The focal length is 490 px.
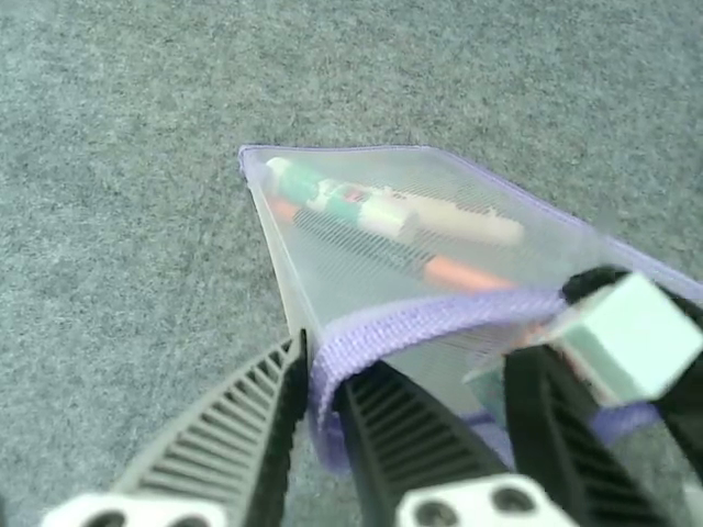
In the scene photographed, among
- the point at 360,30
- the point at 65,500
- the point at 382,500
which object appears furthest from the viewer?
the point at 360,30

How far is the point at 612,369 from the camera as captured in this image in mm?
119

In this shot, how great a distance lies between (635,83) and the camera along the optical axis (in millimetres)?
356

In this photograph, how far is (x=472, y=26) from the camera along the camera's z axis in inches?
13.61

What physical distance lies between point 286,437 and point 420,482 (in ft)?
0.113

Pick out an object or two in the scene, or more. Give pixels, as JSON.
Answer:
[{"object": "pouch", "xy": [374, 253]}, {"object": "white-and-green marker", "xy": [385, 210]}, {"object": "orange pen", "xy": [461, 273]}]

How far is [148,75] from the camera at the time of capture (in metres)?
0.299

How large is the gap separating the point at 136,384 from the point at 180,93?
6.69 inches

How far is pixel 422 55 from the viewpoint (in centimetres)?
33.4

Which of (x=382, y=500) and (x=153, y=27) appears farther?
(x=153, y=27)

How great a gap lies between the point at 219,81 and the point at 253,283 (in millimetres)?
128

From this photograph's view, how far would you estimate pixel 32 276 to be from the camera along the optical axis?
0.862 ft

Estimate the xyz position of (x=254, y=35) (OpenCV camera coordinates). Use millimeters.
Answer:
(-60, -145, 316)

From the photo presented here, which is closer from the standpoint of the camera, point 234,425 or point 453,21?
point 234,425

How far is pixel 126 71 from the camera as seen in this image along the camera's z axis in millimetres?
298

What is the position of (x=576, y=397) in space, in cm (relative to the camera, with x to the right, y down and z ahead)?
(5.2, 3.1, 11.5)

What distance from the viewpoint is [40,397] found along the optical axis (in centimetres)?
25.0

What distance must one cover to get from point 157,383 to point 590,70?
0.349 meters
